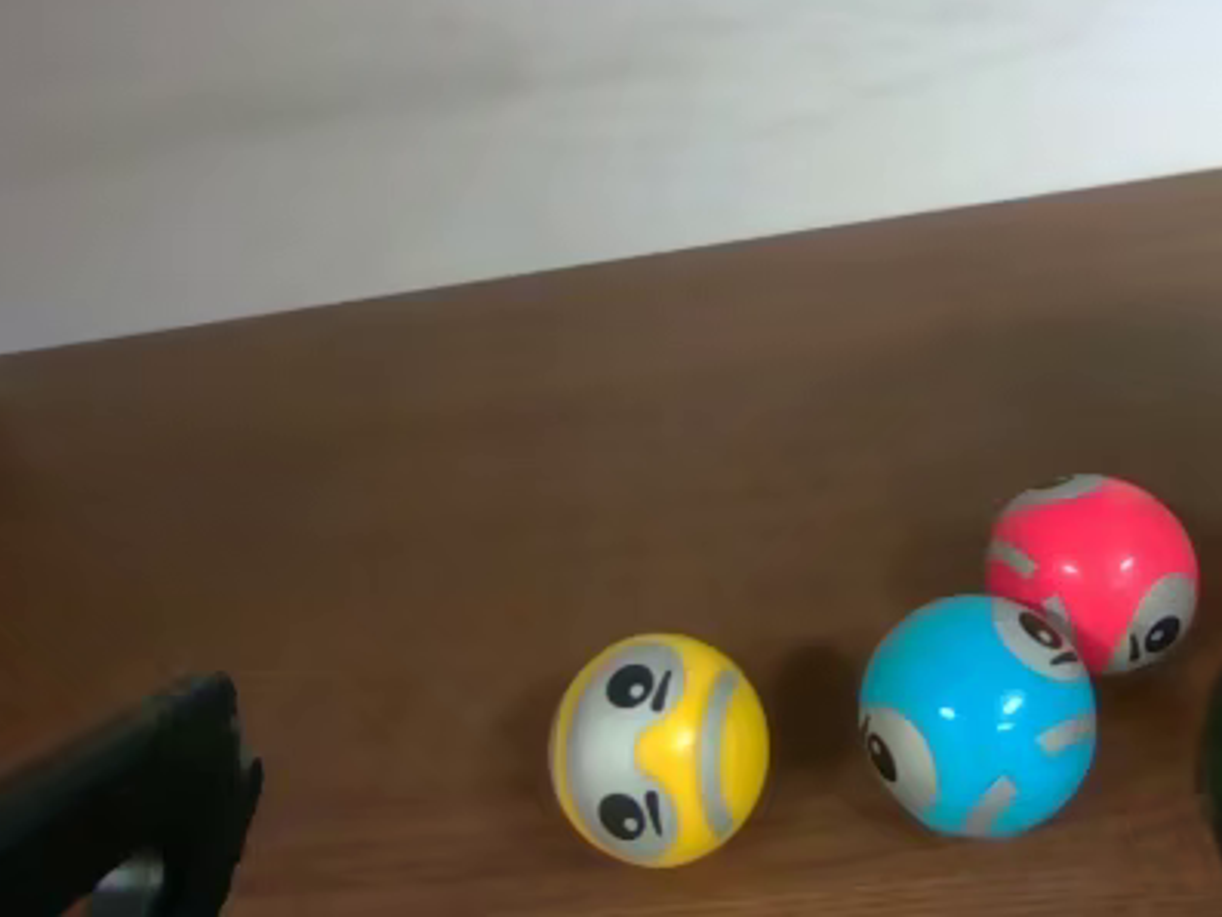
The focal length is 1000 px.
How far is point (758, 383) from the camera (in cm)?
47.9
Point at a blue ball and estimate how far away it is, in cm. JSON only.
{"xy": [974, 718], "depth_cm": 23.3}
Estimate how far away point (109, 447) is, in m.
0.53
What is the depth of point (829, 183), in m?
0.62
